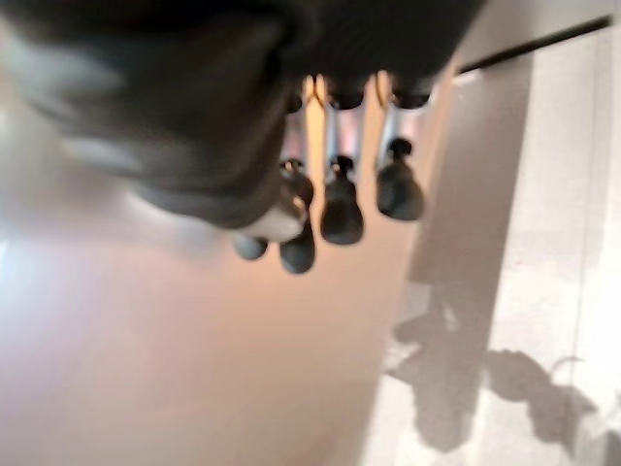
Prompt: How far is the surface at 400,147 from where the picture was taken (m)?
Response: 0.128

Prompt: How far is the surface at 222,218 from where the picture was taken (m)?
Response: 0.074

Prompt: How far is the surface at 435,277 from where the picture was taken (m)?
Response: 0.617

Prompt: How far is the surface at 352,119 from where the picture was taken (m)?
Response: 0.132

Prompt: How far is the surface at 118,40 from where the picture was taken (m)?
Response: 0.039

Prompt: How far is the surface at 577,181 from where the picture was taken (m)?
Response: 0.519

